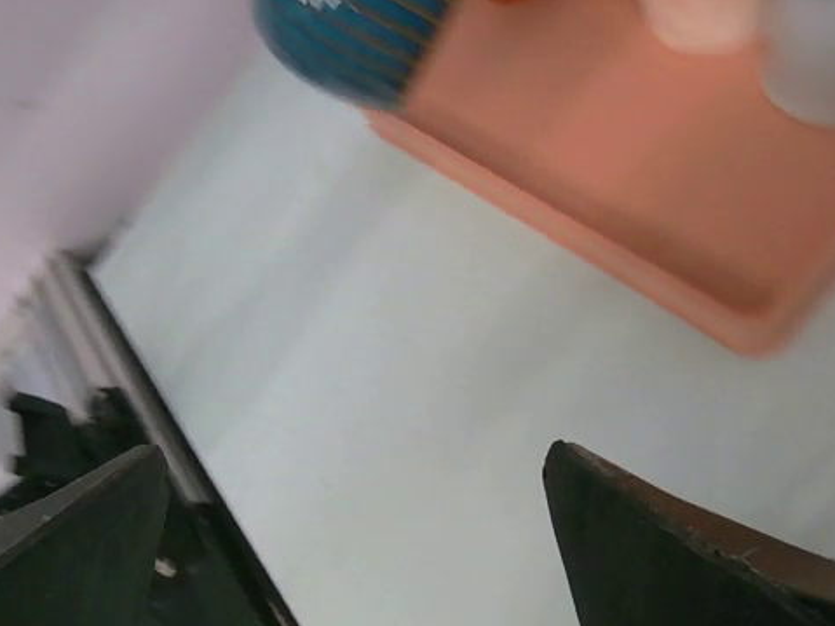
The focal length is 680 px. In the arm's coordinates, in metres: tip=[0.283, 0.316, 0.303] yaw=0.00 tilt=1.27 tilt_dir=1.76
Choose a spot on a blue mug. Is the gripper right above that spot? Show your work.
Blue mug: pixel (361, 16)
Where the gripper would land: (625, 550)
Offset right in the image: about -0.012 m
Offset up in the image: about 0.154 m
Image right, in the arm's axes = (cos(yaw), sin(yaw)) = (cos(0.00), sin(0.00)) = (1.000, 0.000)
Image up, in the arm's axes = (-sin(yaw), cos(yaw)) = (0.000, 1.000)
Move = offset right * image right + offset up * image up = -0.012 * (1.000, 0.000) + 0.154 * (0.000, 1.000) = (-0.012, 0.154) m
New position = tip + move = (0.283, 0.316) + (-0.012, 0.154) = (0.271, 0.470) m
Distance to move = sqrt((-0.012)^2 + 0.154^2) = 0.154 m
Lined up (within 0.02 m)? 0.154 >= 0.02, so no
